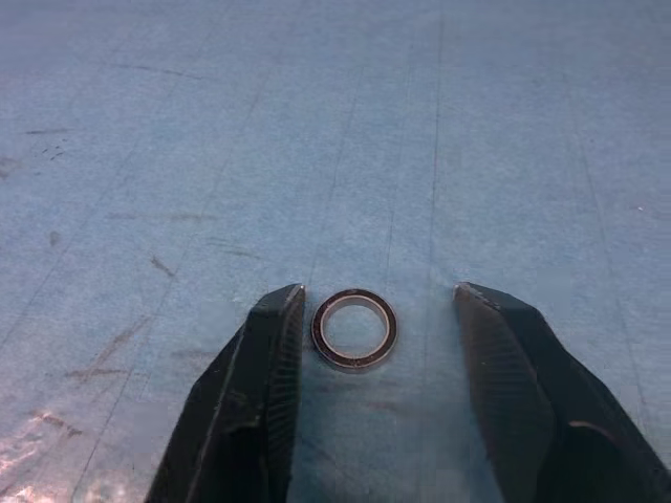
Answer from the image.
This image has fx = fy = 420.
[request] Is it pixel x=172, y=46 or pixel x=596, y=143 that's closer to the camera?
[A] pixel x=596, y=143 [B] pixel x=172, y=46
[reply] [A]
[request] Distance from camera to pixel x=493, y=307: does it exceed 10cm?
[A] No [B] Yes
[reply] [A]
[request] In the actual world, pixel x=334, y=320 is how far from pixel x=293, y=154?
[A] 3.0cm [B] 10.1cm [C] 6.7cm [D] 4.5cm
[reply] [C]
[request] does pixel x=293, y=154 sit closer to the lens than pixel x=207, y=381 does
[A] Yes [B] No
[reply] [B]
